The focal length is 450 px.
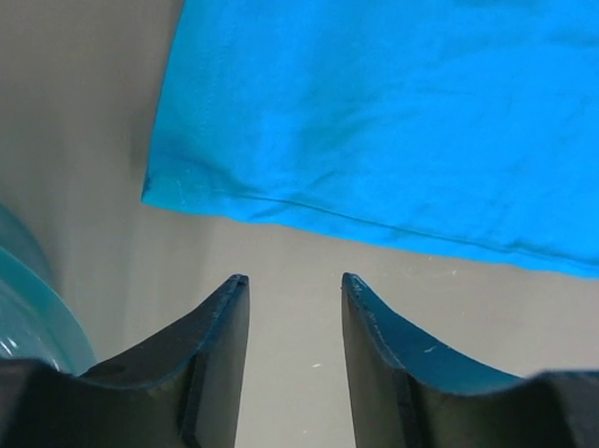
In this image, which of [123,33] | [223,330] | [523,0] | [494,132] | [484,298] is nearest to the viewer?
[223,330]

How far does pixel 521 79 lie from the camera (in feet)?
0.673

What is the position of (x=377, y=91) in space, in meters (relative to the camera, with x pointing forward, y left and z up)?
(0.195, -0.034, 0.057)

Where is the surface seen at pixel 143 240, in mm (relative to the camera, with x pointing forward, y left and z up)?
(203, 71, -8)

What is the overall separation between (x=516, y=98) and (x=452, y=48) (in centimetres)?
4.2

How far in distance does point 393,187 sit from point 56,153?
0.148 m

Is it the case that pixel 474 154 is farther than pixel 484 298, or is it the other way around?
pixel 484 298

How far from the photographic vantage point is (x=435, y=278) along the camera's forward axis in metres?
0.244

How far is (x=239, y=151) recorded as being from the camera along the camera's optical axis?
0.193m

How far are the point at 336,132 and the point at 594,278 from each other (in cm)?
18.7

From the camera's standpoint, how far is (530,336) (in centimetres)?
27.7

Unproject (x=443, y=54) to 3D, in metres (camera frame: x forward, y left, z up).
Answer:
(0.194, -0.062, 0.073)

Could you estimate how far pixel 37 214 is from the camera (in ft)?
0.617

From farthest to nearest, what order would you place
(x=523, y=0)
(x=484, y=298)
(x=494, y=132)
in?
1. (x=484, y=298)
2. (x=494, y=132)
3. (x=523, y=0)

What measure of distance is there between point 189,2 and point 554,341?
28.1 cm

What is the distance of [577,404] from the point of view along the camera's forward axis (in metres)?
0.032

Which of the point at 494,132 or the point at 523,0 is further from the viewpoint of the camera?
the point at 494,132

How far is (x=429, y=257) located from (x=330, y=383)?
0.093m

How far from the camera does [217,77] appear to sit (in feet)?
0.588

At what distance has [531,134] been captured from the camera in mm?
218

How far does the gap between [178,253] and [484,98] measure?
0.158m

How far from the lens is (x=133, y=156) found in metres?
0.186
